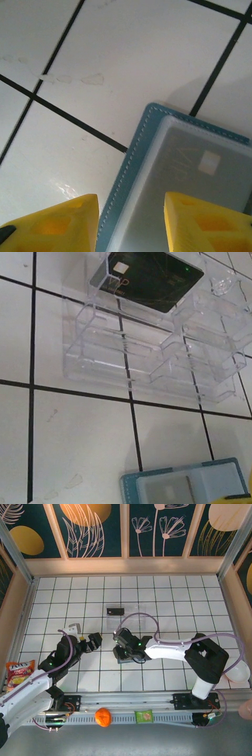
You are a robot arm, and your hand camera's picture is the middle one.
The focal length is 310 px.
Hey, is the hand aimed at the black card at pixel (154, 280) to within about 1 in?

No

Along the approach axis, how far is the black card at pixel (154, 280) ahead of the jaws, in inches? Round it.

8 in

